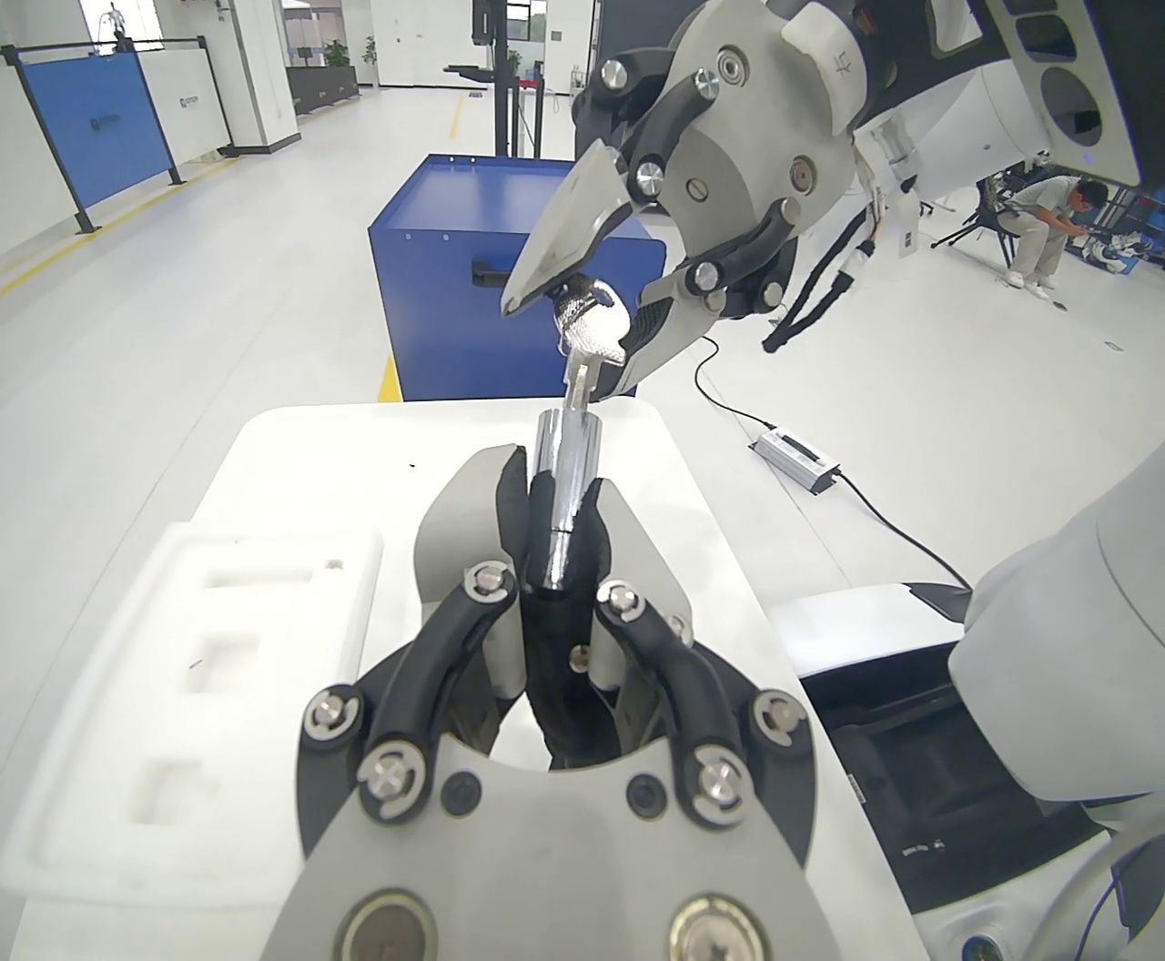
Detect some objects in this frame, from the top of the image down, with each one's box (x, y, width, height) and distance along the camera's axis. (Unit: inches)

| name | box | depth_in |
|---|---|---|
| green potted plant | [323, 40, 27, 26] | 206.1 |
| blue metal cabinet | [369, 155, 296, 245] | 26.0 |
| black chair | [930, 177, 88, 92] | 140.4 |
| silver power adapter | [752, 429, 88, 66] | 57.4 |
| white foam tray | [0, 523, 382, 384] | 10.8 |

